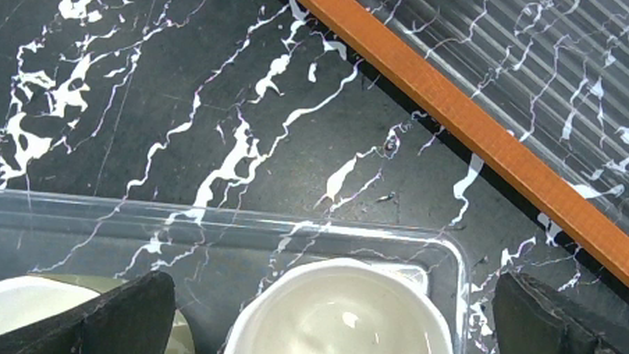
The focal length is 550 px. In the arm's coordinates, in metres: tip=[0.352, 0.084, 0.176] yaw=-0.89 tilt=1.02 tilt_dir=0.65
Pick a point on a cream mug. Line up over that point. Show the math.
Cream mug: at (4, 305)
Where the gripper would land: (330, 286)
Gap right in the picture ~ -0.112 m
Gap up in the picture ~ -0.007 m
Picture right, in the arm's axes = (cos(yaw), sin(yaw)) = (cos(-0.89), sin(-0.89)) = (0.629, -0.777)
Picture up, in the arm's axes = (-sin(yaw), cos(yaw)) = (0.777, 0.629)
Move = gap right * picture right + gap up * picture up = -0.112 * (0.629, -0.777) + (-0.007) * (0.777, 0.629) = (-0.076, 0.083) m
Target = tip + move = (0.352, 0.084) + (-0.076, 0.083) = (0.276, 0.167) m
Length of the move = sqrt((-0.076)**2 + 0.083**2) = 0.113 m
Lined up to begin with (within 0.02 m)? 0.113 >= 0.02, so no
